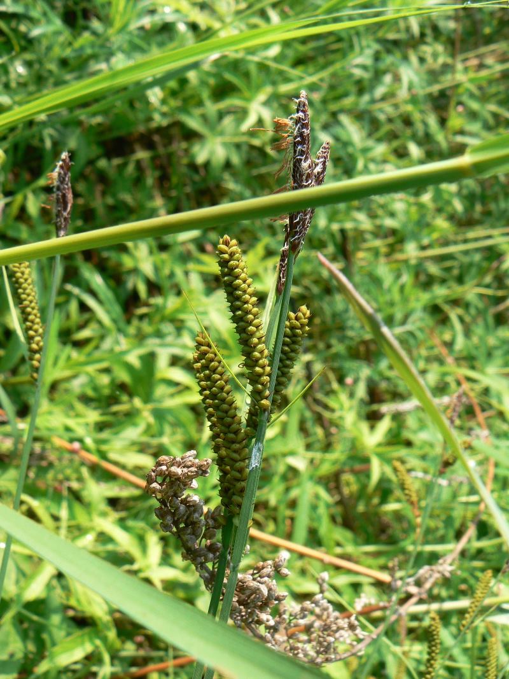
measured depth of the green stem at pixel (x=256, y=459): 17.4 centimeters
